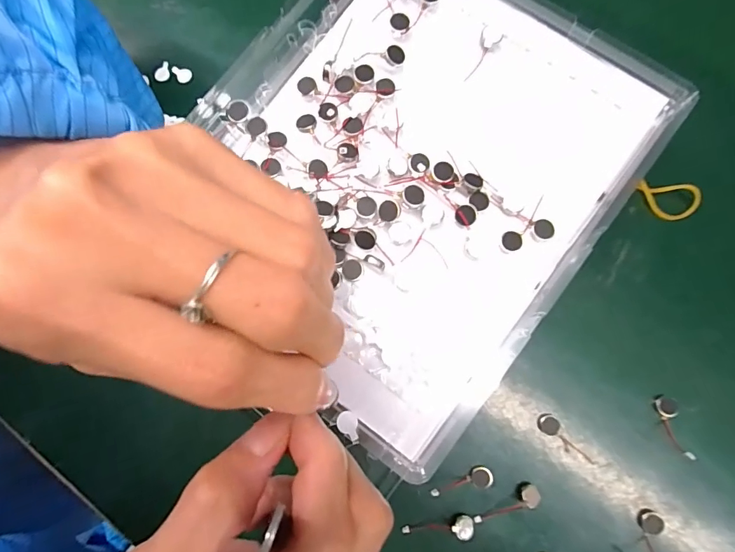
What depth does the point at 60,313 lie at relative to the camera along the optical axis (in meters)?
0.076

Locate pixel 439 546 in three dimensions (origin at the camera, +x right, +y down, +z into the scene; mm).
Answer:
(35, 132, 207)

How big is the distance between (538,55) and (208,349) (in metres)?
0.207

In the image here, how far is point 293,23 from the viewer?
20.6cm

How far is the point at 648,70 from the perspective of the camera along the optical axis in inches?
7.76

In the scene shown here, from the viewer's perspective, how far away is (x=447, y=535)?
0.206 meters

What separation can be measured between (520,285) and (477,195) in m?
0.045

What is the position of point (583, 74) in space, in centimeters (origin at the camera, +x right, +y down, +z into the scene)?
(10.4, -9.7, 20.5)

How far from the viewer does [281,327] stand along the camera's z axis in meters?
0.087

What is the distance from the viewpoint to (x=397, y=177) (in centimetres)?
19.2

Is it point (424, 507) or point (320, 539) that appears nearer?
point (320, 539)

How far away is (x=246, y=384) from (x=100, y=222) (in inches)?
1.63

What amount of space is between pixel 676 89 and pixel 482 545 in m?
0.232

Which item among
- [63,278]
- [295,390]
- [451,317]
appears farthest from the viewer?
[451,317]

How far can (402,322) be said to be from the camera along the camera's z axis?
7.43 inches

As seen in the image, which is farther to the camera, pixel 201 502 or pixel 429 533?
pixel 429 533

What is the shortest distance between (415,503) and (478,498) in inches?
1.23

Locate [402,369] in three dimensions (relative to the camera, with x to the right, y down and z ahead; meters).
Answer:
(0.015, 0.041, 0.185)

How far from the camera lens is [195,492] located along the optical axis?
0.331 ft

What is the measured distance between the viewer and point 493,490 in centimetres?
21.1

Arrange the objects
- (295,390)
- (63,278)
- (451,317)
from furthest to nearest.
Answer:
(451,317) > (295,390) > (63,278)

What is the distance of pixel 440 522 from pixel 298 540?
137mm
